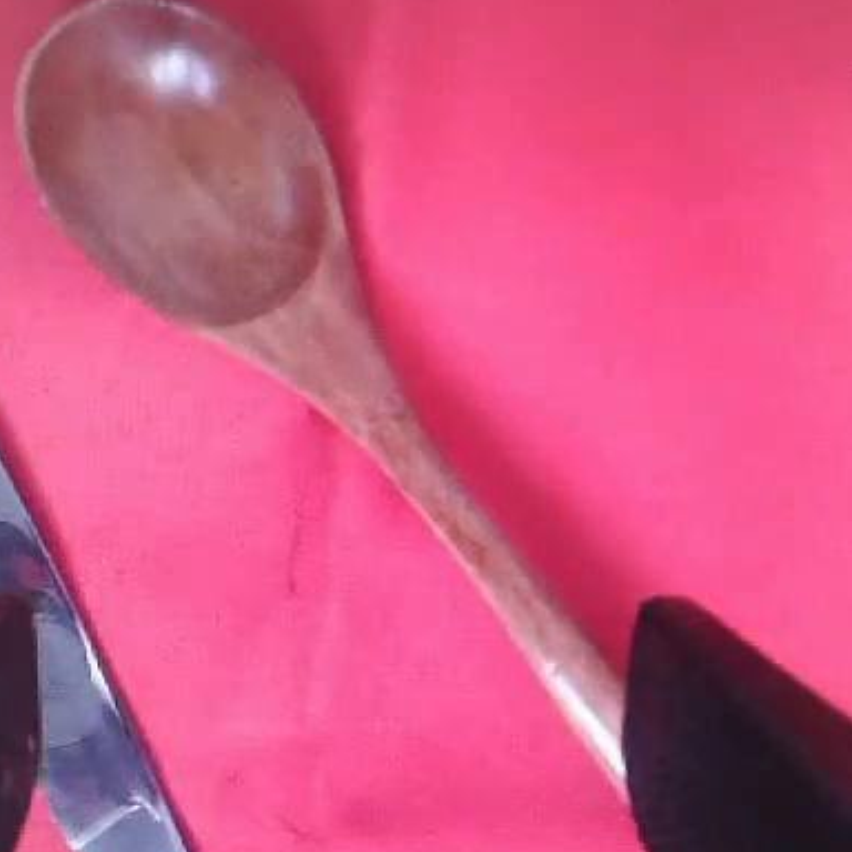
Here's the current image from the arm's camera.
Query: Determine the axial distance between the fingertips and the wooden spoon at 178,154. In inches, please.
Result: Estimated 2.6 in.
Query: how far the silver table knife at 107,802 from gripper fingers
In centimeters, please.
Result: I'd put it at 6.3 cm.
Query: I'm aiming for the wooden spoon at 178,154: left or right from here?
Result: It's left for the wooden spoon at 178,154.
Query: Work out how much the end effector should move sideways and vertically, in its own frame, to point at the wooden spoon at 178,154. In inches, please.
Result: The gripper should go 0.8 in to the left and 1.8 in up.
